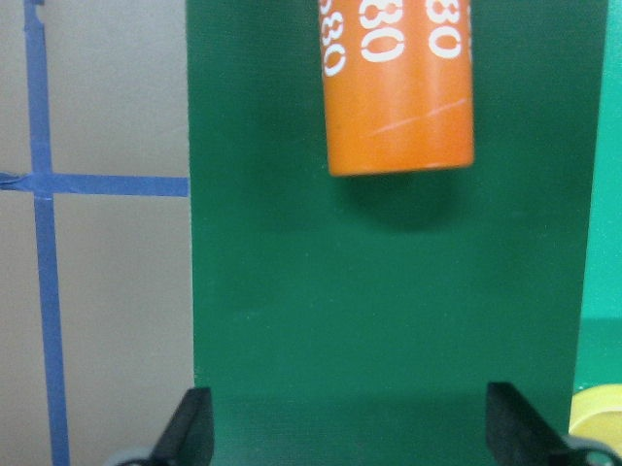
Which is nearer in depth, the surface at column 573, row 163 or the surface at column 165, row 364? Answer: surface at column 573, row 163
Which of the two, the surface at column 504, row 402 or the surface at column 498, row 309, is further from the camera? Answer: surface at column 498, row 309
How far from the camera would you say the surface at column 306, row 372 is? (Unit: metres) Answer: 0.175
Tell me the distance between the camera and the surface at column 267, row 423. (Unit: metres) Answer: 0.177
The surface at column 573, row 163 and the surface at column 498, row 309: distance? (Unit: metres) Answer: 0.060
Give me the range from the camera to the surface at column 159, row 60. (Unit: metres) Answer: 0.224
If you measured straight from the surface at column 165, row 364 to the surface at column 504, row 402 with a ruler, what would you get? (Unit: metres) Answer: 0.180
